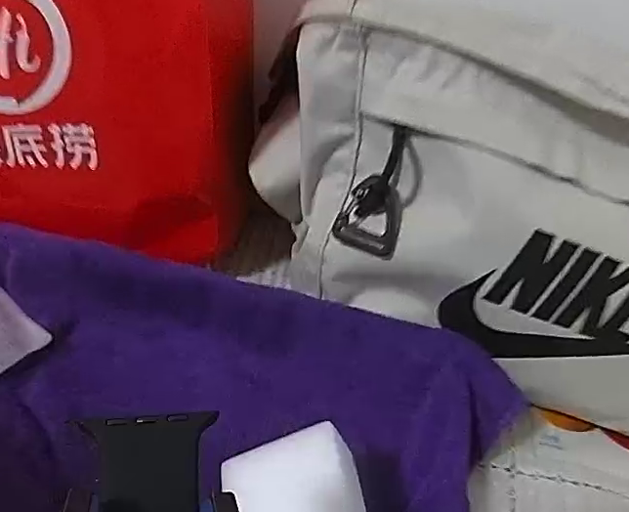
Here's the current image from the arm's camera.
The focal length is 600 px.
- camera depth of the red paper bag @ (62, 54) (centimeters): 28
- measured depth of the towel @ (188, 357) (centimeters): 31
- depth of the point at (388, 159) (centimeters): 29
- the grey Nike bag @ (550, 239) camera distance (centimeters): 27
